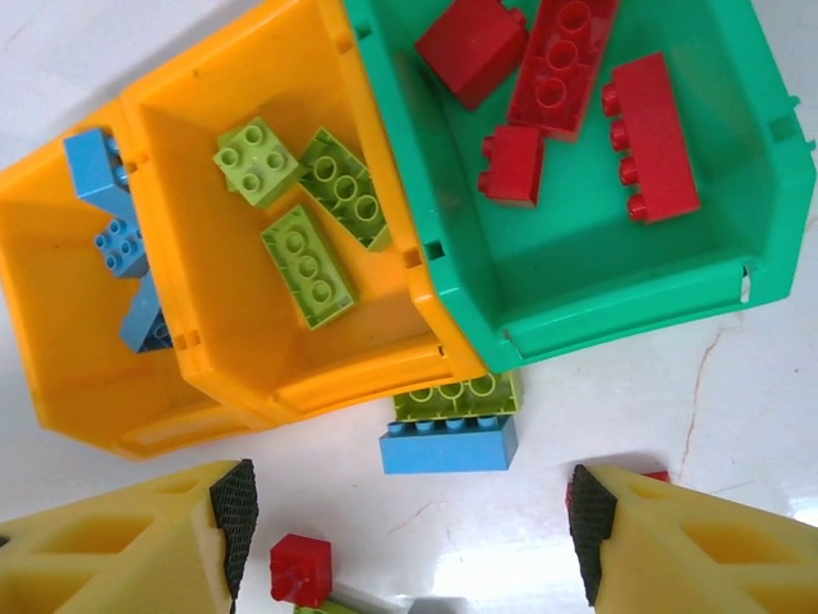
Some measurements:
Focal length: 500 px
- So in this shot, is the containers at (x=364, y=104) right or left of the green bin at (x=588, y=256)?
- Left
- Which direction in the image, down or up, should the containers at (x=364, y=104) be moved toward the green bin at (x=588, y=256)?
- Down
